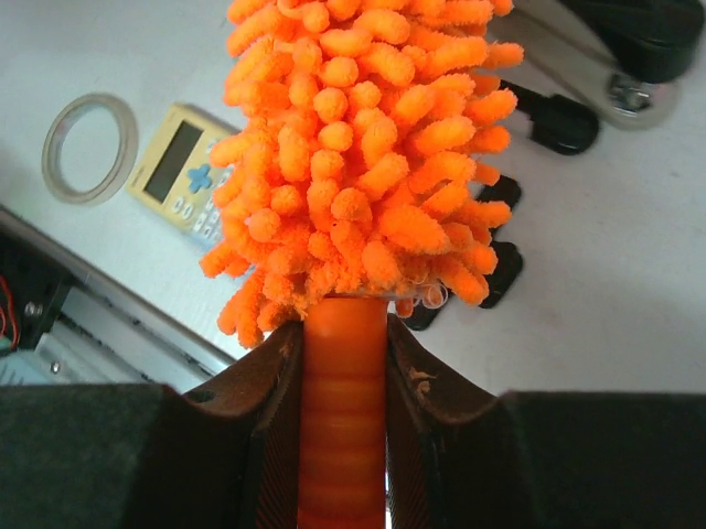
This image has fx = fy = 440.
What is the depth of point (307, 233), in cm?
11.3
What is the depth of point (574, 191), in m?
0.237
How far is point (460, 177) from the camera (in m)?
0.112
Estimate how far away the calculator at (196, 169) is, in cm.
30.4
